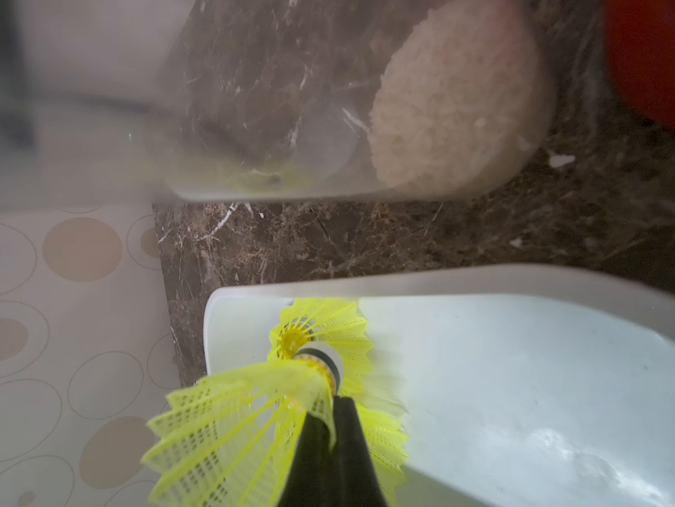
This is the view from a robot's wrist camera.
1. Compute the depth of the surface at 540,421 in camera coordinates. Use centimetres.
It's roughly 11.7 cm from the lens.
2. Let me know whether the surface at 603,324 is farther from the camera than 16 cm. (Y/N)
N.
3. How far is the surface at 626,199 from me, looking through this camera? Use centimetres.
About 9.5 cm from the camera.
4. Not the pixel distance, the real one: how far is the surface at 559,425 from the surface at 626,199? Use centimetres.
8.1 cm or so.
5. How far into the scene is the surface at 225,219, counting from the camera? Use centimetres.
It's 30.1 cm away.
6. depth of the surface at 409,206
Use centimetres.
Maybe 15.0 cm.
